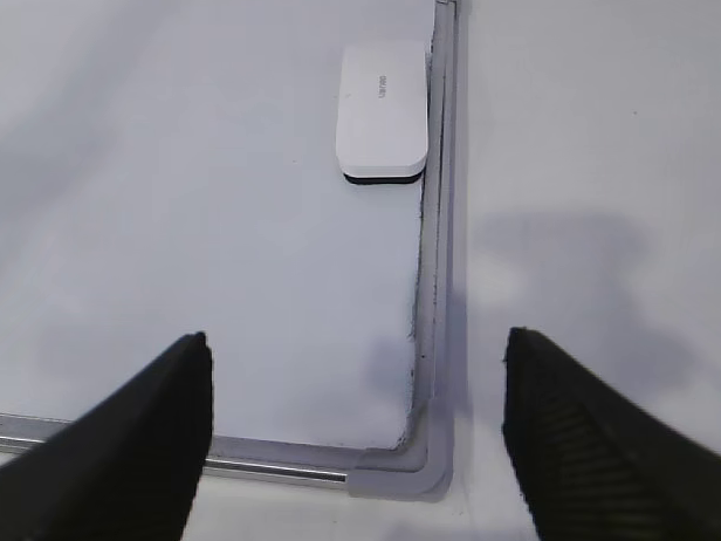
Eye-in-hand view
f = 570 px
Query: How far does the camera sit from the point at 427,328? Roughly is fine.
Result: 33 cm
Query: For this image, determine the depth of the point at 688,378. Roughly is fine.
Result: 32 cm
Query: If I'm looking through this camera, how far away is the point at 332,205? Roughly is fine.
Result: 39 cm
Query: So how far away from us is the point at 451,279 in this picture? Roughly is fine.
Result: 36 cm
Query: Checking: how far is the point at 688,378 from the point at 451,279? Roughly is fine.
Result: 14 cm
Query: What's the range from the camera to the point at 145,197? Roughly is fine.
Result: 40 cm
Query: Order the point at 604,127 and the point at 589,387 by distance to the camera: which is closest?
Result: the point at 589,387
